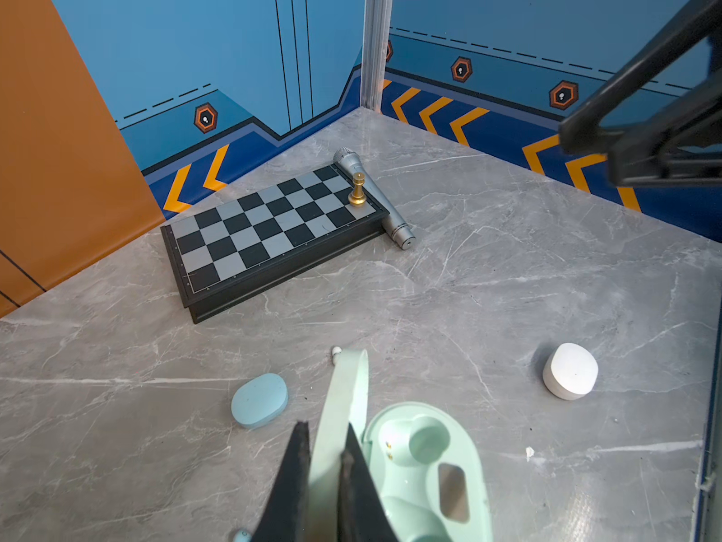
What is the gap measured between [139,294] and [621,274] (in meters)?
0.69

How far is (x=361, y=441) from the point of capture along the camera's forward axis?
0.354 feet

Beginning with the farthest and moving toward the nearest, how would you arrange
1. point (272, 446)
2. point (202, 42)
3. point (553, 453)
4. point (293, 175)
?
1. point (293, 175)
2. point (202, 42)
3. point (553, 453)
4. point (272, 446)

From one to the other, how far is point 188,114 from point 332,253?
1.063 feet

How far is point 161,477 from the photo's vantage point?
27.9 cm

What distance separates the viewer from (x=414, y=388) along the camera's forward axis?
1.166 ft

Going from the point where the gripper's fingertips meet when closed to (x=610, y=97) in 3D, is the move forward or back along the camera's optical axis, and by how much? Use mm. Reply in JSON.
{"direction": "forward", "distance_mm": 49}

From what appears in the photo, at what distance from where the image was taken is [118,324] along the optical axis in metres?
0.37

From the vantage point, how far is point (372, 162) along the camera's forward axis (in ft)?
2.06

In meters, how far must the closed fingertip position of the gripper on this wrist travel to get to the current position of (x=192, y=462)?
0.28

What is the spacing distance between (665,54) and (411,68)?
2.278 ft

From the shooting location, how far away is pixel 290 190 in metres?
0.50

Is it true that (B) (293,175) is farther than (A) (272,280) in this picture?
Yes

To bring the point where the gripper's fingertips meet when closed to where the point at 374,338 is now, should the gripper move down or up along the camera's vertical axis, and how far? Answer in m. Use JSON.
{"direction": "down", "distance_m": 0.030}

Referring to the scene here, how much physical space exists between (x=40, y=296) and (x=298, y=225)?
0.38 m

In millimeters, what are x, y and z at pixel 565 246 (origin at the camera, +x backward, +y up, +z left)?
(-511, 35, -310)

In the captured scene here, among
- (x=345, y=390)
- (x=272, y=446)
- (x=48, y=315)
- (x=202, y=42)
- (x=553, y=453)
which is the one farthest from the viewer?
(x=202, y=42)

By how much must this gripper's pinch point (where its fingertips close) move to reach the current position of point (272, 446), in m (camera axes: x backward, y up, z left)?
(-0.211, -0.119, 0.079)

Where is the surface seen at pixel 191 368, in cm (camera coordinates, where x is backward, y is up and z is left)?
(-34.4, -11.0, 20.5)

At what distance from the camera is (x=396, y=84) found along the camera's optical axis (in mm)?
771

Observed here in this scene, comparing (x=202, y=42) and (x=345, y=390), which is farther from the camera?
(x=202, y=42)

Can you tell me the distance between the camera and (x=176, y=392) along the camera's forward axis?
326 millimetres

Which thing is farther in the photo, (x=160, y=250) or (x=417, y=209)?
(x=417, y=209)

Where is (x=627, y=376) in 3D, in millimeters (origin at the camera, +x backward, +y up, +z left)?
(-389, -112, -298)

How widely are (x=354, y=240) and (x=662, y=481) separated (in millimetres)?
398

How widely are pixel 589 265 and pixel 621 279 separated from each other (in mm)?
39

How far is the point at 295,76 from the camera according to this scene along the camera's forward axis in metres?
0.61
